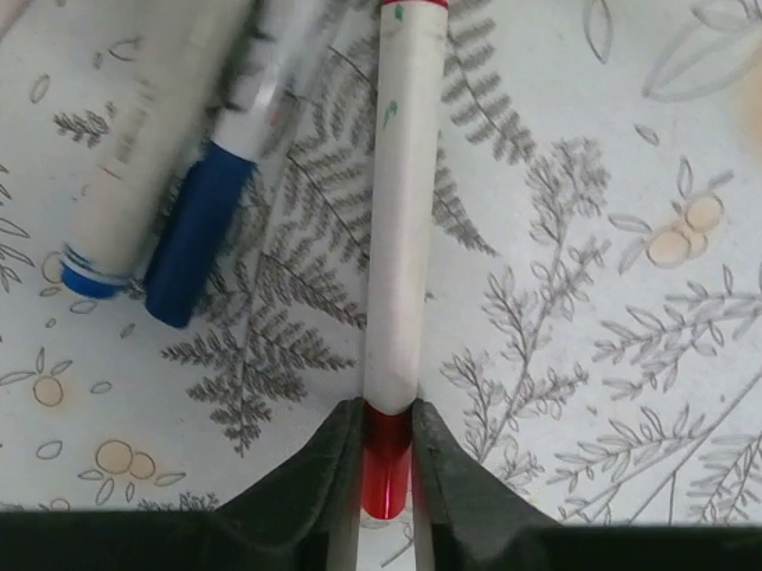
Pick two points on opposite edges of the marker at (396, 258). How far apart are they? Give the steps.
Real size ≈ 1.3 cm
Edge pixels: (370, 257), (427, 260)
Apparent size = sqrt((427 - 370)^2 + (260 - 257)^2) = 57 px
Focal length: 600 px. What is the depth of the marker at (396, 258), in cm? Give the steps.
Depth = focal length * real size / apparent size = 600 * 1.3 / 57 = 13.7 cm
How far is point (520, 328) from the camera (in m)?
0.143
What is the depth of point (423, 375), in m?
0.149
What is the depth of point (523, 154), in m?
0.130
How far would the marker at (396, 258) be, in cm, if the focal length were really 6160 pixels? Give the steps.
Depth = focal length * real size / apparent size = 6160 * 1.3 / 57 = 140.5 cm
